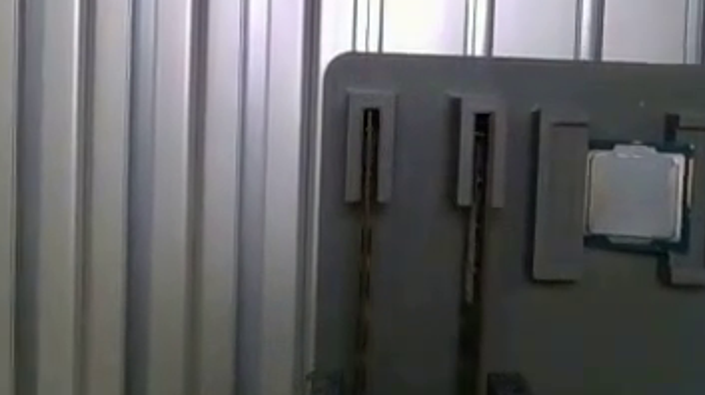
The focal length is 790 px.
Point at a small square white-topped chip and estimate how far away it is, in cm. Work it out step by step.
Location: (636, 182)
Opposite edges: (588, 193), (684, 193)
Apparent size = 684 - 588 = 96 px
Physical size ≈ 3.1 cm
Depth = focal length × physical size / apparent size = 790 × 3.1 / 96 = 25.5 cm
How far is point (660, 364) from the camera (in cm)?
27.6
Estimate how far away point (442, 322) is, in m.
0.274
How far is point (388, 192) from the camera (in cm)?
26.1
